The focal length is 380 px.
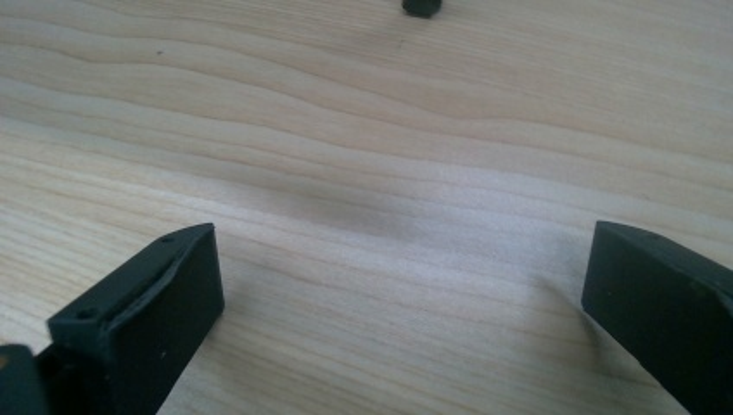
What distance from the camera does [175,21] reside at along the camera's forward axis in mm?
198

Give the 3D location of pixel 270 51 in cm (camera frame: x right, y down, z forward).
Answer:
(-4.8, -7.9, 18.9)

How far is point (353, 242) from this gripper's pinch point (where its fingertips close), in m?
0.03

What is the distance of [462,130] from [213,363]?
5.31 inches

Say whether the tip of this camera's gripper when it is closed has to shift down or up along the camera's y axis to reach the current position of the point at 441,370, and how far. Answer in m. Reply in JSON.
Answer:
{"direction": "down", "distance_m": 0.047}

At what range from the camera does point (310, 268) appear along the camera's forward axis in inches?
5.43

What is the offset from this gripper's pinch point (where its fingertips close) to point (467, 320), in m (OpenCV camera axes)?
(0.027, 0.033, 0.018)

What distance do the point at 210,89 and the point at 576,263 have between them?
17.5 centimetres

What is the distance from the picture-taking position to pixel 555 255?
144mm

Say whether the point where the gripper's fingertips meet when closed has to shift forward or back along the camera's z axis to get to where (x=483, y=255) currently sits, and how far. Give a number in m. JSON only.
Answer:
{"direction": "forward", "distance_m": 0.029}

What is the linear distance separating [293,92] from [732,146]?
0.671ft

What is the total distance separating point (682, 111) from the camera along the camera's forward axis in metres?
0.18

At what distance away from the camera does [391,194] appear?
0.500 feet

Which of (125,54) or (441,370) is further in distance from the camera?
(125,54)

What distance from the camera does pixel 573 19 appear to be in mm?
207

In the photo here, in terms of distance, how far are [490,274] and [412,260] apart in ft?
0.10

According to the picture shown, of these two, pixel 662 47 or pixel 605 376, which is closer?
pixel 605 376

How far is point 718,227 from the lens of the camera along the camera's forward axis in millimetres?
153

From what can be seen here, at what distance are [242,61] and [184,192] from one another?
0.08 m

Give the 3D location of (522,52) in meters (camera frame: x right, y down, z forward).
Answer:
(0.081, -0.080, 0.193)

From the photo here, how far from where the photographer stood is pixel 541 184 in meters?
0.16

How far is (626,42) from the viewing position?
0.20 m

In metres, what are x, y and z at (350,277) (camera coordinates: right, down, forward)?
(-0.006, 0.026, 0.136)

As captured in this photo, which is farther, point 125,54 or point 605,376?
point 125,54

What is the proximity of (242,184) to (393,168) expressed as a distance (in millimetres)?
62
